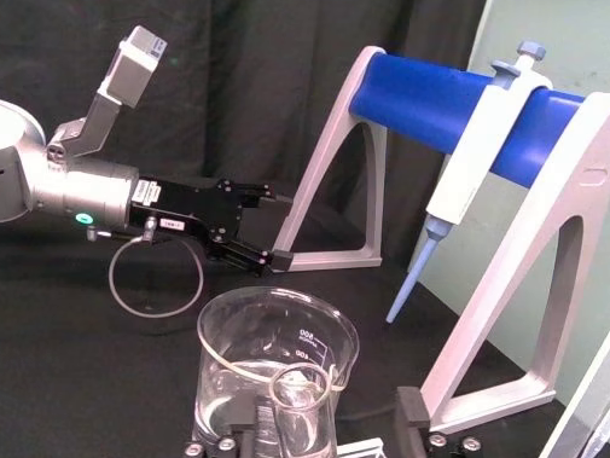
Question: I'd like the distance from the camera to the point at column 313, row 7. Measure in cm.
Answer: 84.8 centimetres

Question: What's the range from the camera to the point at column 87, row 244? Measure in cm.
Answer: 57.2 centimetres

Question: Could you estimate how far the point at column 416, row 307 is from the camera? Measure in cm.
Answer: 59.2 centimetres

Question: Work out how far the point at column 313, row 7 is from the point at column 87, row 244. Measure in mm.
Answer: 565 millimetres

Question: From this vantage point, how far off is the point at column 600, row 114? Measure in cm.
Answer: 31.1 centimetres

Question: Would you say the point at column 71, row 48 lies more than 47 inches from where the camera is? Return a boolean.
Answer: False

